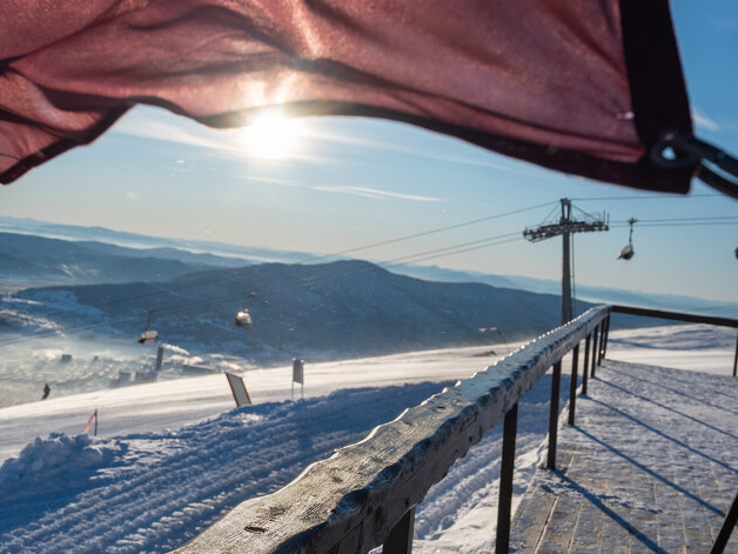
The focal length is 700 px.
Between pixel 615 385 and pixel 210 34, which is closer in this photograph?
pixel 210 34

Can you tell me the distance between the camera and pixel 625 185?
119 centimetres

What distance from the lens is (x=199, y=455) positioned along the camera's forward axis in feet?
33.5

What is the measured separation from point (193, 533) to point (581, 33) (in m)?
6.94

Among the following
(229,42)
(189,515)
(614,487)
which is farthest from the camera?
(189,515)

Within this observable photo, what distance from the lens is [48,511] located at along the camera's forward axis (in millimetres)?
8125

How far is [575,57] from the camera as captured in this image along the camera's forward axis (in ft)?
3.93

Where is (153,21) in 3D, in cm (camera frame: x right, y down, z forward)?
(-51, -60, 160)

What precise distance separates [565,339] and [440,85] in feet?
12.7

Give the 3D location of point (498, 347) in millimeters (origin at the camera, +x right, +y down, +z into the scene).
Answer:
(7716, 4244, 43319)

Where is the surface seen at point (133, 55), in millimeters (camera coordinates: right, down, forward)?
(-582, -544, 1654)

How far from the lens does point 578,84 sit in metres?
1.20

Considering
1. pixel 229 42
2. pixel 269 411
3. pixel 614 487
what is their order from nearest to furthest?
pixel 229 42 < pixel 614 487 < pixel 269 411

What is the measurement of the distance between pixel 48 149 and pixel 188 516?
6.60m

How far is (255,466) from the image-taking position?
977 centimetres

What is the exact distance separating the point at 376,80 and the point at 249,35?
34cm

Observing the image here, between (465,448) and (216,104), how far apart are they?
1536 mm

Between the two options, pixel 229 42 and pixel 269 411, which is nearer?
pixel 229 42

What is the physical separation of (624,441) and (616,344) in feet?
144

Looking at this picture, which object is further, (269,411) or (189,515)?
(269,411)

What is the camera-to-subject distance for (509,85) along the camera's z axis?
1261mm

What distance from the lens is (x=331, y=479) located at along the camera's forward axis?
1.73 metres

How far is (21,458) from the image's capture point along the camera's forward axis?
9.82 meters
